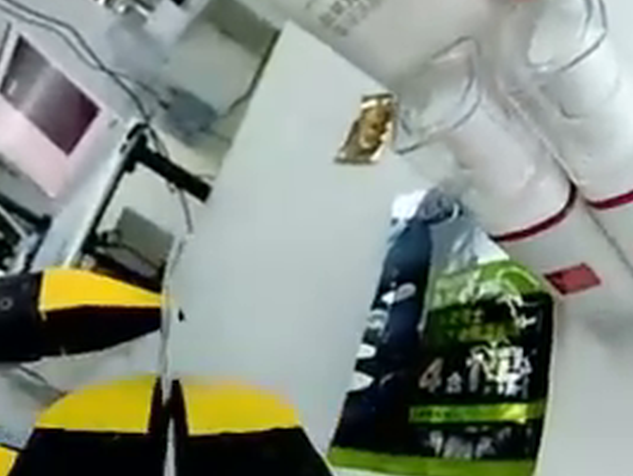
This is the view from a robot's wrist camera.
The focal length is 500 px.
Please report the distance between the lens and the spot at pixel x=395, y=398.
23.3 centimetres
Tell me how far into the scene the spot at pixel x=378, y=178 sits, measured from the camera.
35.2 centimetres
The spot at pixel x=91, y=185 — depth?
67.8 centimetres
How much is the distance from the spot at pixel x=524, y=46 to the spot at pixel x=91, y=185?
69.4 centimetres
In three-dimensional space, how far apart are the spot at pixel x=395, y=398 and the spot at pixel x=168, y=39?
371.8 centimetres
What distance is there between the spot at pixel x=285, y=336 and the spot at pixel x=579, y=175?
26.6 centimetres
